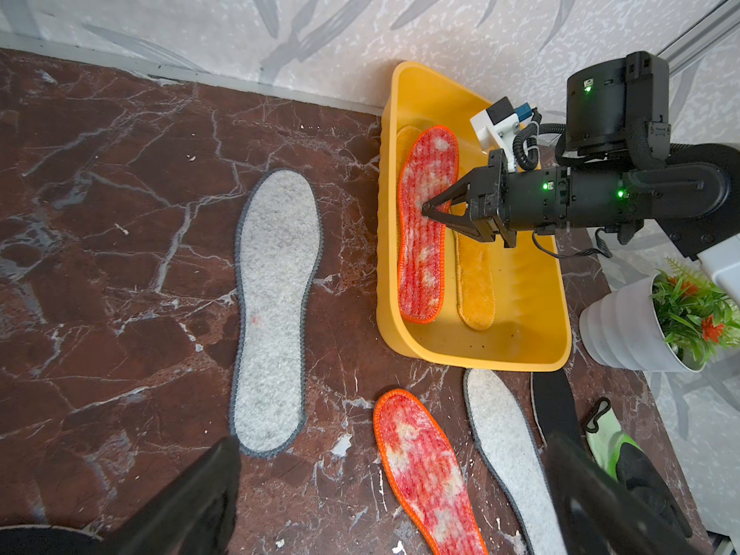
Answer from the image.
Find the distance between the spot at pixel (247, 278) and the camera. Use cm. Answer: 29.4 cm.
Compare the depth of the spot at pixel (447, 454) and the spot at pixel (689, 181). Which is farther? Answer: The spot at pixel (447, 454).
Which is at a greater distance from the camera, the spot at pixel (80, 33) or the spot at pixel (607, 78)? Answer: The spot at pixel (80, 33).
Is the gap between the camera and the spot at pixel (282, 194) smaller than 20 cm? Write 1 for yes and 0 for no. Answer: 0
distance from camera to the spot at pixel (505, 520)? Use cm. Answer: 33.0 cm.
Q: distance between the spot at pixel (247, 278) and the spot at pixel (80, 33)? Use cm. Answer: 27.1 cm.
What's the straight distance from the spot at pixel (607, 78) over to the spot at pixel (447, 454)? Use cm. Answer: 34.9 cm.
